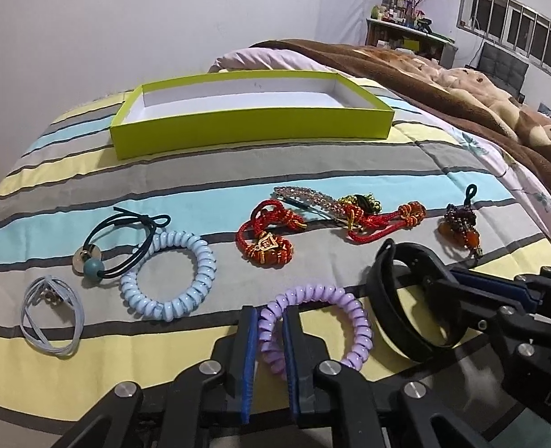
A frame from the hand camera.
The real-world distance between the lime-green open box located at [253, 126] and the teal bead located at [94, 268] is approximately 17.4 cm.
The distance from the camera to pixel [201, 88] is 33.2 cm.
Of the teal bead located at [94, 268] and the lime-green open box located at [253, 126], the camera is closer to the teal bead.
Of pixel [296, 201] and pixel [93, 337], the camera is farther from pixel [296, 201].
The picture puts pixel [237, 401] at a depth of 6.6 cm.
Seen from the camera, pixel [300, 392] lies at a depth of 6.8 cm.
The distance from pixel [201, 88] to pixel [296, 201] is 25.1 cm.
